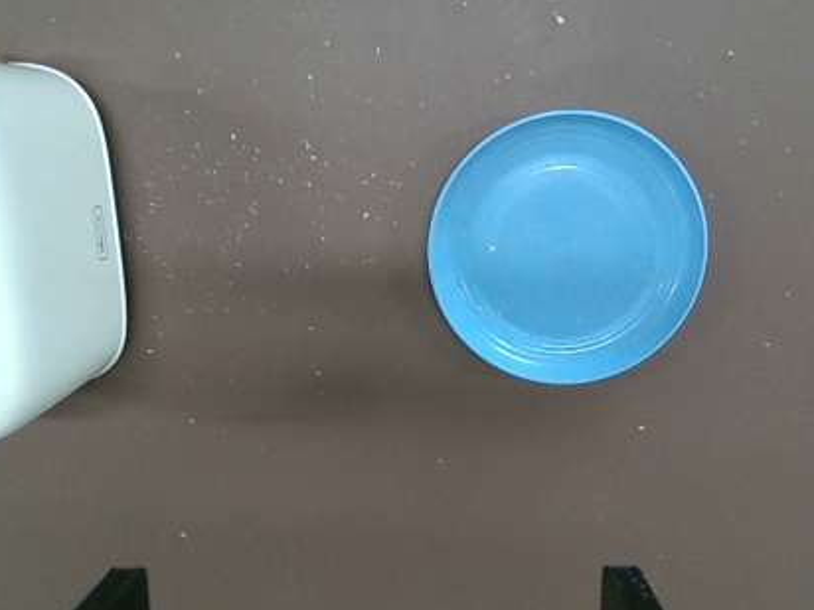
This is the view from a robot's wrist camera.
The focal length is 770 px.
what's the forward distance to the blue plate near (569, 229) from the fingertips along the gripper's pointing direction
I need it in inches.
15.8
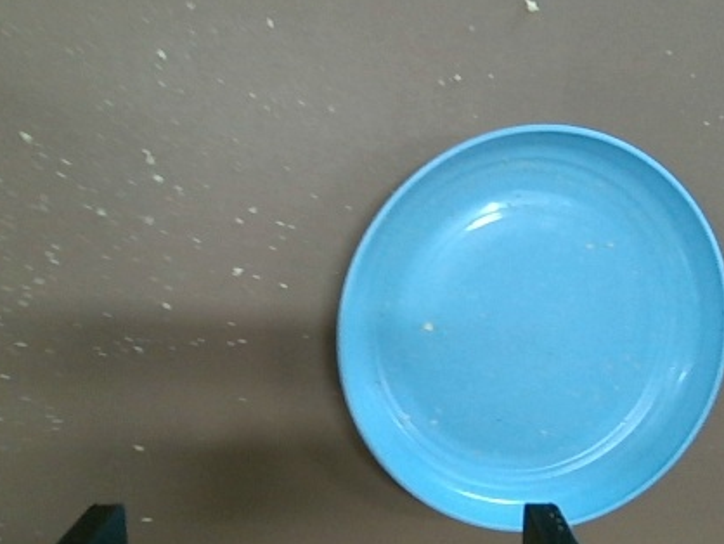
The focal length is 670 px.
what's the forward distance to the blue plate near (534, 321) from the fingertips along the gripper's pointing direction
I need it in inches.
7.0
